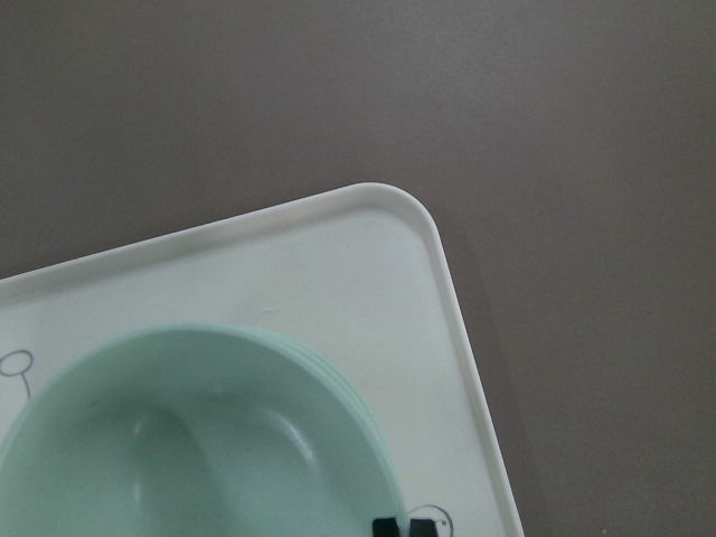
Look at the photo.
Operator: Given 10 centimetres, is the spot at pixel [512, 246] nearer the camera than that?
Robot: no
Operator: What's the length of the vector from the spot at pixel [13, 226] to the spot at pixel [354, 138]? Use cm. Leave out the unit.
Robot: 18.8
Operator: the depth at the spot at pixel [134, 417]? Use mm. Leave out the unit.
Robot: 206
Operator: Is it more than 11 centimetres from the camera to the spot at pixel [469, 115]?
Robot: yes
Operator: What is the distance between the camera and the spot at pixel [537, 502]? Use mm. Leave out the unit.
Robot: 242
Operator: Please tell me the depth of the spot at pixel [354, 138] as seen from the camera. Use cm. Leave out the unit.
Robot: 27.0
